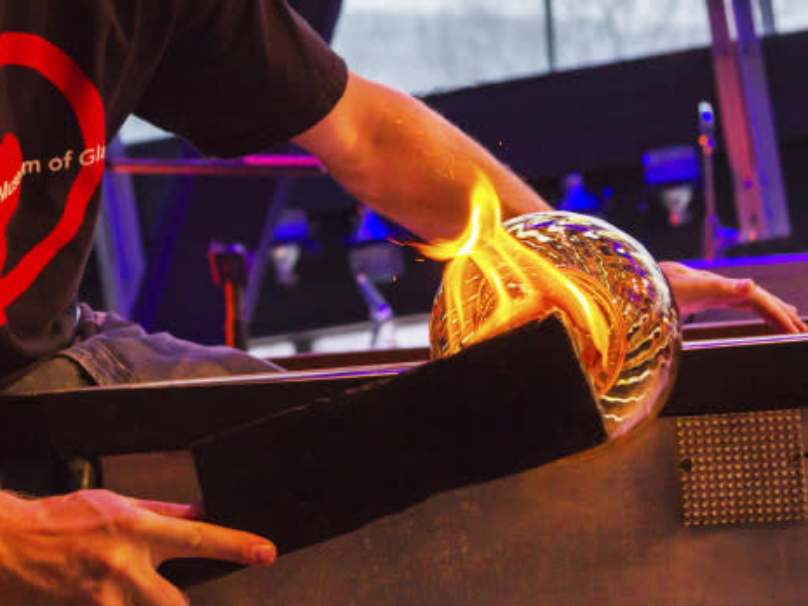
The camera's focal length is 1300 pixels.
| camera-to-perforated metal plate distance (meters) | 1.3 |
| the molten glass vessel camera depth (meters) | 1.1 |
| the spot at <573, 500> camera distance (meters) | 1.3 |
| camera depth of the spot at <140, 458> (meters) | 1.3 |
| the spot at <359, 101> camera range (meters) | 1.9 |
| the spot at <787, 347> depth (from camera) (meters) | 1.2 |
| direct distance the molten glass vessel at <573, 291>–the perforated metal plate at <742, 469> (meters) | 0.4 |
